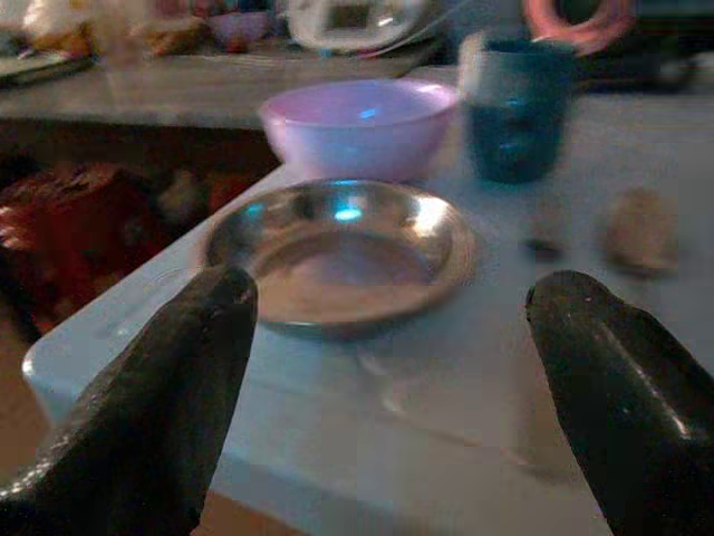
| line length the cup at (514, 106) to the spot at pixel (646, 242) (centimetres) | 11.8 |
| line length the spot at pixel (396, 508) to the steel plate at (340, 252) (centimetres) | 14.6 |
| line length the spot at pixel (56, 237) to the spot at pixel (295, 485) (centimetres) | 102.5 |
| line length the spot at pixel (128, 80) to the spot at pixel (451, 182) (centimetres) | 72.1 |
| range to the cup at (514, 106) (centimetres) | 29.6 |
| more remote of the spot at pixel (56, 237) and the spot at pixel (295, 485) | spot at pixel (56, 237) |
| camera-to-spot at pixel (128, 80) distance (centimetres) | 80.3 |
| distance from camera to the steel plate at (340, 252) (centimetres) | 25.8 |
